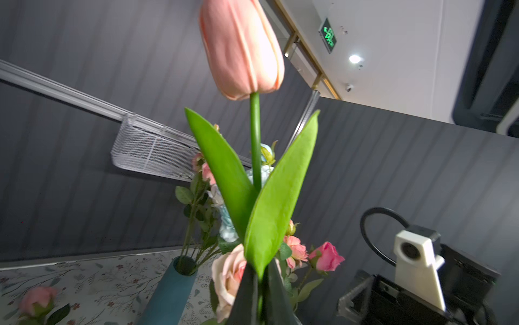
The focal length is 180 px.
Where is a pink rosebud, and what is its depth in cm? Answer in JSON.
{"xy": [328, 261], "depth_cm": 35.7}
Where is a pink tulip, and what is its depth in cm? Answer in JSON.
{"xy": [246, 61], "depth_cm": 8.3}
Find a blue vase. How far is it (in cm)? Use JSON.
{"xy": [165, 308], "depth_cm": 43.9}
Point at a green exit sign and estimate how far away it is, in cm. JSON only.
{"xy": [327, 33], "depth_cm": 192.4}
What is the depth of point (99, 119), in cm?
50.4
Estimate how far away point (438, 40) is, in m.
1.654
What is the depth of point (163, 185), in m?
0.697
